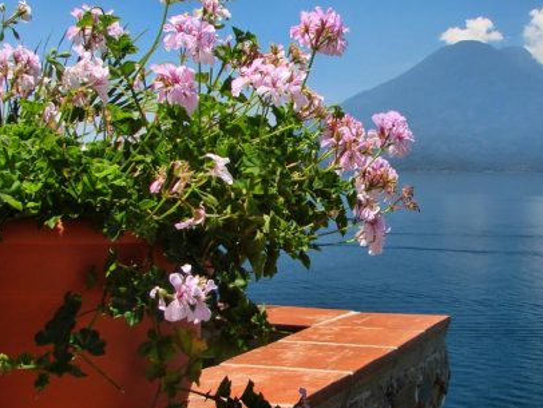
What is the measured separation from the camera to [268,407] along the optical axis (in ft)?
5.71

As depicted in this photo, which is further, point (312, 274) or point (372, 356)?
point (312, 274)

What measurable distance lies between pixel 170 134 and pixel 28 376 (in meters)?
0.48

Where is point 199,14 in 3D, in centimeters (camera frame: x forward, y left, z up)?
(171, 14, 37)

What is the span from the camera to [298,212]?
1656 mm

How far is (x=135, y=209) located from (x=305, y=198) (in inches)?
15.1

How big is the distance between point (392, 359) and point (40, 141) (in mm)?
1849

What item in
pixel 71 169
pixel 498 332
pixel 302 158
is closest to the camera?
pixel 71 169

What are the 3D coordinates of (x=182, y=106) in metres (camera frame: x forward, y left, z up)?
(1.52, 0.15, 0.17)

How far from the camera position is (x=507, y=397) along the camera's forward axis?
1104 cm

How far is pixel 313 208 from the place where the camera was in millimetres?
1689

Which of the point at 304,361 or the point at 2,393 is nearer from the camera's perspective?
the point at 2,393

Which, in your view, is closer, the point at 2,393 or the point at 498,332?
the point at 2,393

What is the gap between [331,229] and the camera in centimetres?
185

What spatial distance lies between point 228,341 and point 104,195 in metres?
0.40

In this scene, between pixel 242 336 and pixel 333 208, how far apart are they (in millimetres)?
304

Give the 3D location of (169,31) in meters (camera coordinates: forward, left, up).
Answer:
(1.64, 0.19, 0.33)

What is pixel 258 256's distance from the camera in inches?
60.0

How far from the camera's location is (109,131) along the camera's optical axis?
1596 millimetres

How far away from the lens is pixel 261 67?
1613mm

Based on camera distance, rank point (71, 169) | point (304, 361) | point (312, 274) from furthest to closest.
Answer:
1. point (312, 274)
2. point (304, 361)
3. point (71, 169)

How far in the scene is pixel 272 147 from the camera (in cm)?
164

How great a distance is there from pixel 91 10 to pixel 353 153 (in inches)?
22.6
